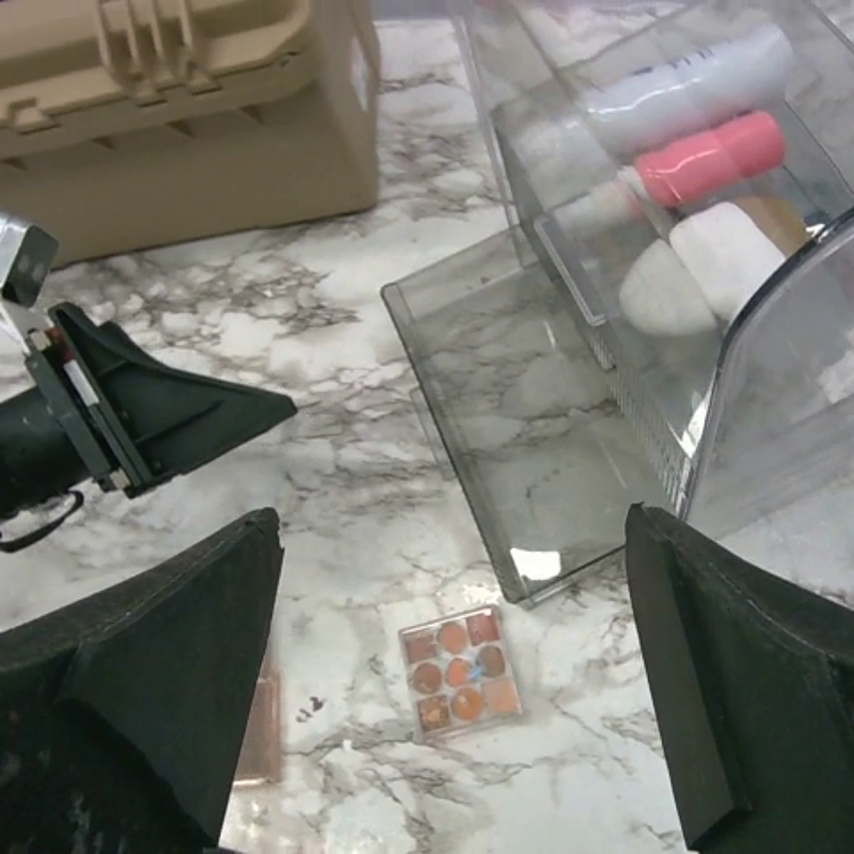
Prompt: Is the palette at (459, 671) small enough across to fit a 5 centimetres opening? (Y/N)
Response: N

